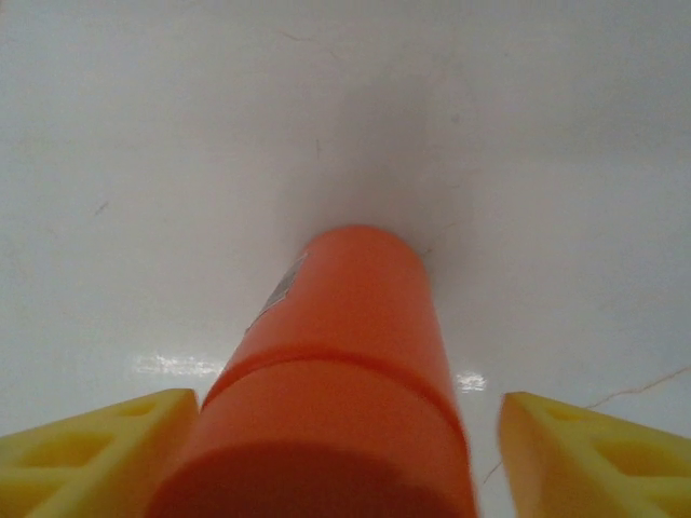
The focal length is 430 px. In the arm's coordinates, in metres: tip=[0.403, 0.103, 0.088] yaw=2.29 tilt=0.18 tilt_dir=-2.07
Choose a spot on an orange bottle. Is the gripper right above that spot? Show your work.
Orange bottle: pixel (329, 418)
Going straight down, the gripper lands at: (360, 293)
Error right in the picture ≈ -0.001 m
Error up in the picture ≈ 0.023 m (as if seen from straight overhead; perspective puts the point's pixel below the landing spot)
Picture right, in the arm's axes = (cos(yaw), sin(yaw)) = (cos(2.29), sin(2.29)) = (-0.659, 0.752)
Picture up, in the arm's axes = (-sin(yaw), cos(yaw)) = (-0.752, -0.659)
Move = error right · picture right + error up · picture up = -0.001 · (-0.659, 0.752) + 0.023 · (-0.752, -0.659) = (-0.017, -0.016) m
Target = tip + move = (0.403, 0.103) + (-0.017, -0.016) = (0.386, 0.087) m
Distance to move = √((-0.017)² + (-0.016)²) = 0.023 m
Lined up (within 0.02 m)? 0.023 ≥ 0.02, so no
